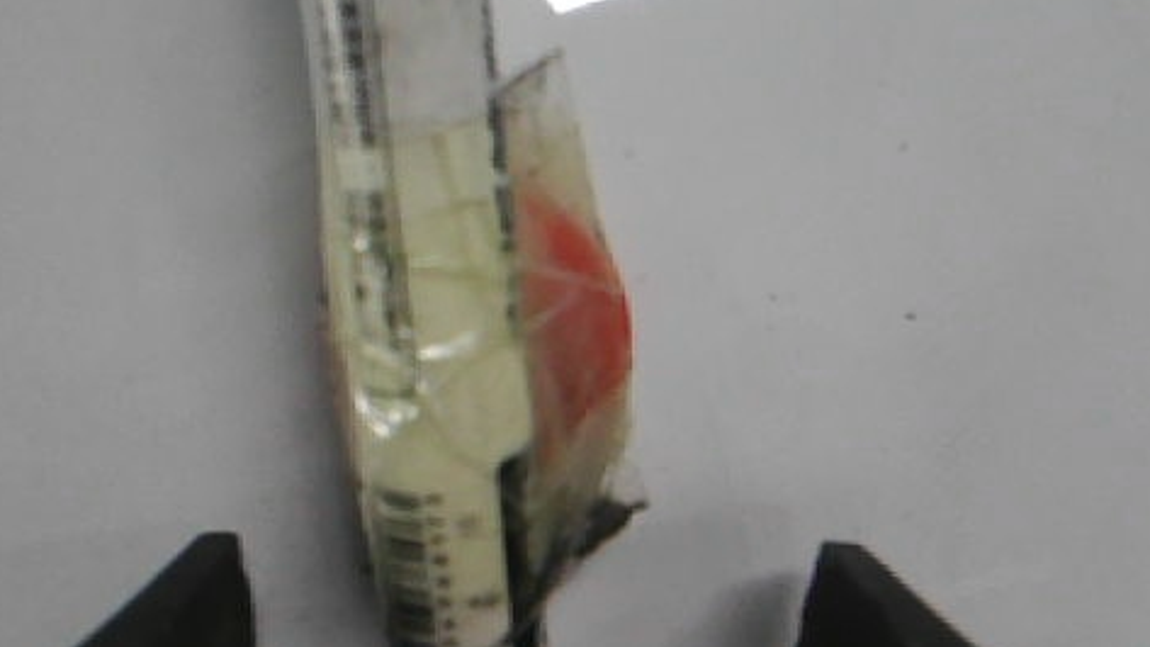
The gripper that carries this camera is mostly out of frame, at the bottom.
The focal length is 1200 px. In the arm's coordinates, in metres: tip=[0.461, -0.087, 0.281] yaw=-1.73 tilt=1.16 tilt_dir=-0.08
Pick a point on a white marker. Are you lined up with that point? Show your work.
White marker: at (419, 307)
Spot straight below the gripper: (524, 622)
Gap right in the image ≈ -0.004 m
Gap up in the image ≈ 0.007 m
Image right, in the arm's axes = (cos(yaw), sin(yaw)) = (cos(-1.73), sin(-1.73)) = (-0.159, -0.987)
Image up, in the arm's axes = (-sin(yaw), cos(yaw)) = (0.987, -0.159)
Move = gap right * image right + gap up * image up = -0.004 * (-0.159, -0.987) + 0.007 * (0.987, -0.159) = (0.008, 0.003) m
Goal = tip + move = (0.461, -0.087) + (0.008, 0.003) = (0.469, -0.084) m
Distance to move = sqrt(0.008^2 + 0.003^2) = 0.009 m
Lined up (within 0.02 m)? 0.009 < 0.02, so yes
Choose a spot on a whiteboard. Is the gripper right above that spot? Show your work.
Whiteboard: at (1015, 234)
Spot straight below the gripper: (524, 622)
Gap right in the image ≈ 0.053 m
Gap up in the image ≈ 0.034 m
Image right, in the arm's axes = (cos(yaw), sin(yaw)) = (cos(-1.73), sin(-1.73)) = (-0.159, -0.987)
Image up, in the arm's axes = (-sin(yaw), cos(yaw)) = (0.987, -0.159)
Move = gap right * image right + gap up * image up = 0.053 * (-0.159, -0.987) + 0.034 * (0.987, -0.159) = (0.025, -0.058) m
Goal = tip + move = (0.461, -0.087) + (0.025, -0.058) = (0.486, -0.145) m
Distance to move = sqrt(0.025^2 + (-0.058)^2) = 0.063 m
Lined up (within 0.02 m)? 0.063 >= 0.02, so no
